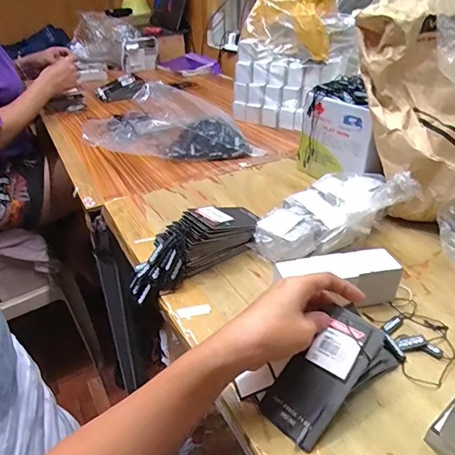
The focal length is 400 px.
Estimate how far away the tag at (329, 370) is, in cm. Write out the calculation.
Endpoints: (363, 319), (281, 431)
True span ≈ 11.1 cm
Span in pixels = √((363 − 281)² + (431 − 319)²) = 139 px
Depth = focal length × true span / span in pixels = 400 × 11.1 / 139 = 31.9 cm
